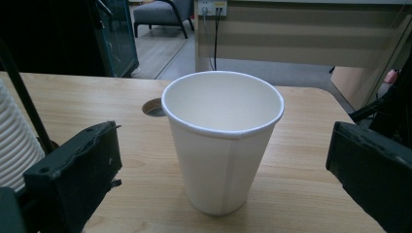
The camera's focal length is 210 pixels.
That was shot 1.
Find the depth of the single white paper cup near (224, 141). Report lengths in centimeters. ~10.6cm
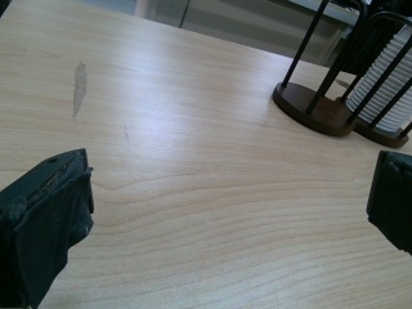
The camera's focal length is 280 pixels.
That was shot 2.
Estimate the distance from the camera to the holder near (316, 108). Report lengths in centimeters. ~34.2cm
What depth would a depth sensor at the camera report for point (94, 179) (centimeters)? ~16.0cm
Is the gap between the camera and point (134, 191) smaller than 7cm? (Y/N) N
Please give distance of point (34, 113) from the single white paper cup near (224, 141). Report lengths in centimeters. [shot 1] ~16.0cm
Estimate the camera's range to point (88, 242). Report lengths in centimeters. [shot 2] ~12.9cm
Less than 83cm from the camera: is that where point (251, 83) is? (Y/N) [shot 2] Y
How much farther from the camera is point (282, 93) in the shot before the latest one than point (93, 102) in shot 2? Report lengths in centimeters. 10.7cm
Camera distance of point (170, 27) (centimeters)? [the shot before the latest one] ~368.0cm
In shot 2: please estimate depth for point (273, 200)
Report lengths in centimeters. ~20.0cm
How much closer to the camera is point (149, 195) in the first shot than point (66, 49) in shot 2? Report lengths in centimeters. 9.4cm
